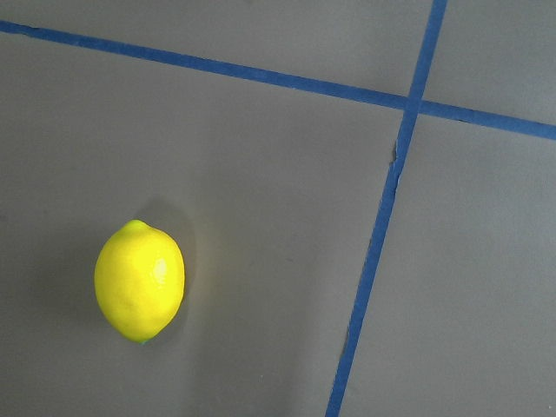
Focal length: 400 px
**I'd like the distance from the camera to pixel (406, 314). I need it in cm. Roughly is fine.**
31 centimeters

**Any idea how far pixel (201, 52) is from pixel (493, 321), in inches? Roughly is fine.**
12 inches

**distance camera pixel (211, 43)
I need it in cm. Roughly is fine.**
33 centimeters

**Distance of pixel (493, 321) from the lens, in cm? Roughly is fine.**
30 centimeters

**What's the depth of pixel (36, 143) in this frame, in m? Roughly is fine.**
0.36 meters

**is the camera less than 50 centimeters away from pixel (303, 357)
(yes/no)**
yes

